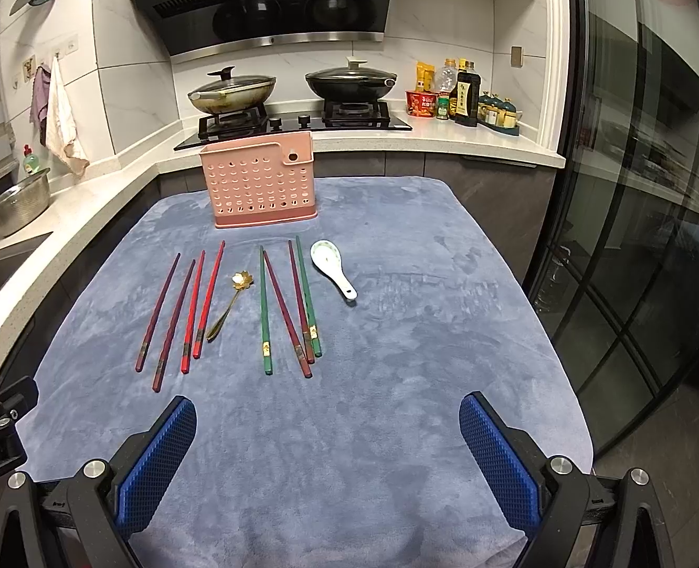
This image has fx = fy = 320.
* **spatial distance the white ceramic spoon at column 332, row 267 to the gold spoon at column 228, row 304:** 0.148 meters.
* **sensor-to-gold spoon at column 228, row 304 distance:** 0.398 meters.
* **dist point column 508, row 239 to the pink perforated utensil holder at column 262, row 186:** 0.954 meters.
* **the pink perforated utensil holder at column 262, row 186 camera depth:** 0.516 meters.
